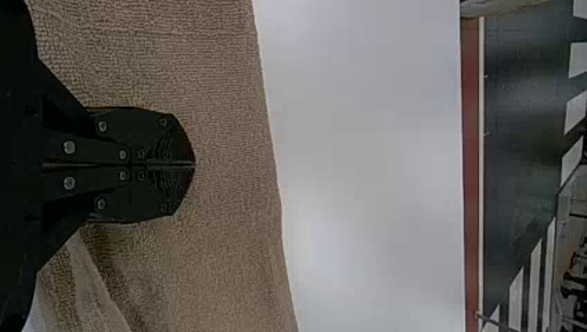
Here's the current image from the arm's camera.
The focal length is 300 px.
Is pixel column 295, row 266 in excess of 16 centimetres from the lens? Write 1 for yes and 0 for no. 1
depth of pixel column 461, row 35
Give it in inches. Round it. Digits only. 88
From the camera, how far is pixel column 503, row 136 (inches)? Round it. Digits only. 118
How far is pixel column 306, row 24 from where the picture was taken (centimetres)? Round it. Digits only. 26
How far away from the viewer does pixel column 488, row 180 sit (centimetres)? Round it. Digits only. 282
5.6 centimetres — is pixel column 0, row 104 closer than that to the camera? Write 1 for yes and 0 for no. 0
